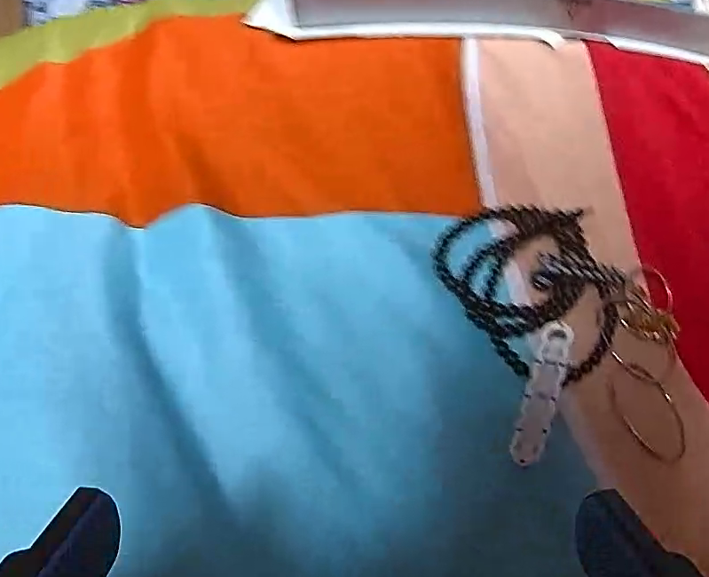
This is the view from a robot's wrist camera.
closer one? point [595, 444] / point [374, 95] point [595, 444]
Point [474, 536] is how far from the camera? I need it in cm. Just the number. 16.0
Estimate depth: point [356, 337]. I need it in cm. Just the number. 21.5
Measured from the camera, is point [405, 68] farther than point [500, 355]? Yes.
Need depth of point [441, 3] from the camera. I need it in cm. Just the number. 31.2
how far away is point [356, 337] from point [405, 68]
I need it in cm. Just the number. 18.3
